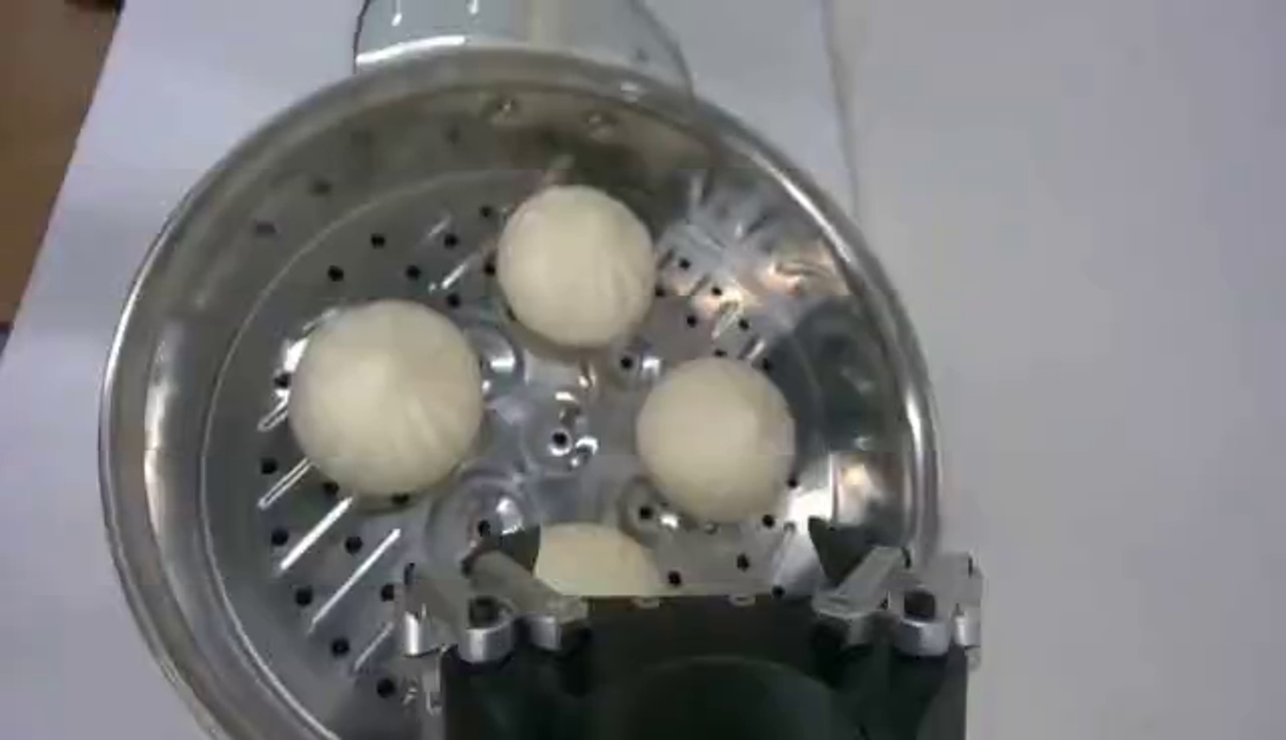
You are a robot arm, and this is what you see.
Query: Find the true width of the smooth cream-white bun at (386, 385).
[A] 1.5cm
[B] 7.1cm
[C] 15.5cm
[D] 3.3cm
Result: B
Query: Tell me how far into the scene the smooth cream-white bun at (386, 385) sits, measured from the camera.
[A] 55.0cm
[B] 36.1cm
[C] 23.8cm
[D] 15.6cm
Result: C
